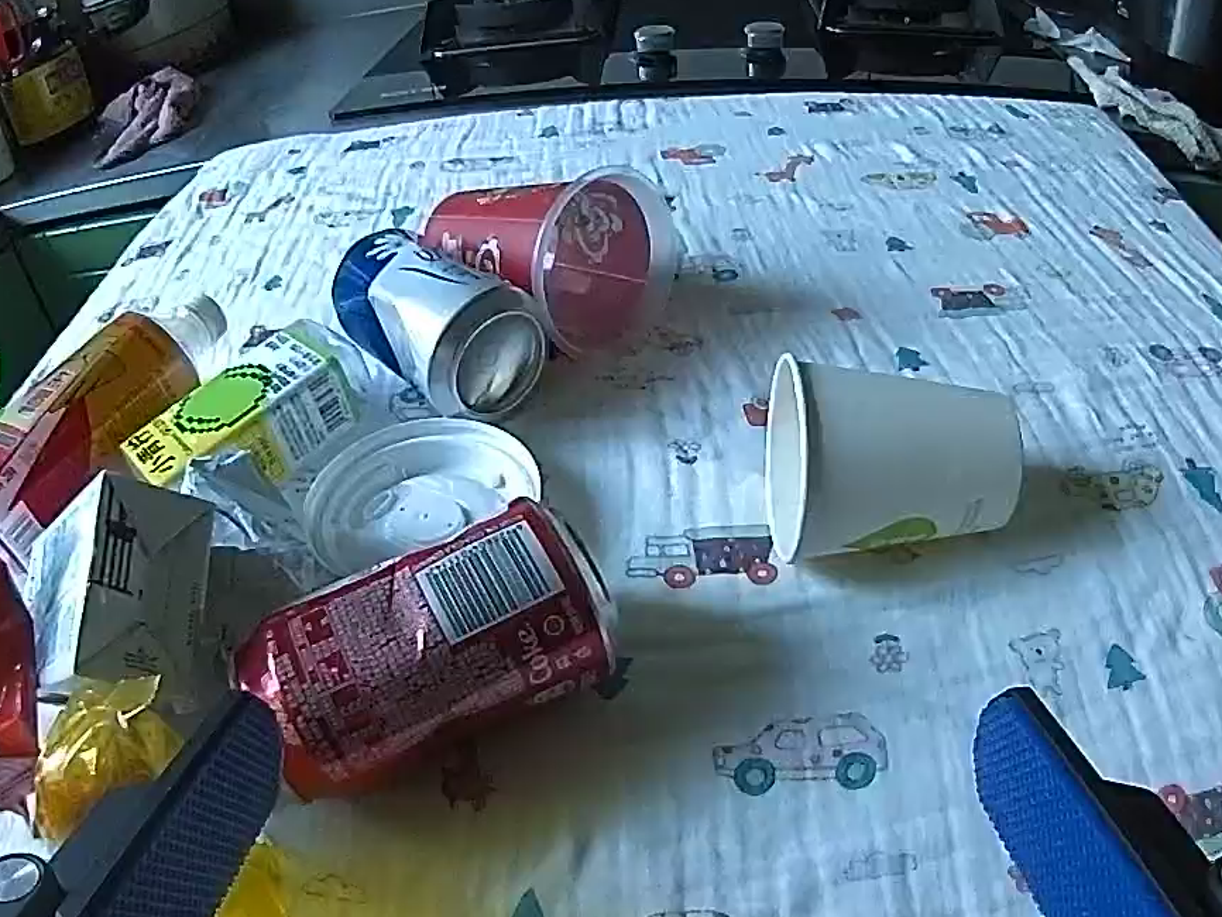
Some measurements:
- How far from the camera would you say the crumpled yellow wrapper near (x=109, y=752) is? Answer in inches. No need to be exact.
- 7 inches.
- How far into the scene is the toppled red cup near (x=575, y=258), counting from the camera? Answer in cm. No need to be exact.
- 38 centimeters.
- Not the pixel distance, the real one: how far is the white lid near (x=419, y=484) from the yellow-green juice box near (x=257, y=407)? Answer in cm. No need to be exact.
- 8 centimeters.
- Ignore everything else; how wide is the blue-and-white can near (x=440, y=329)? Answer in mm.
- 53 millimeters.
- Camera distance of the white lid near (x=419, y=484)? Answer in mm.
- 362 millimeters.
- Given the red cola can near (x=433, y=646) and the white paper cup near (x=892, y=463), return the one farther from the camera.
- The white paper cup.
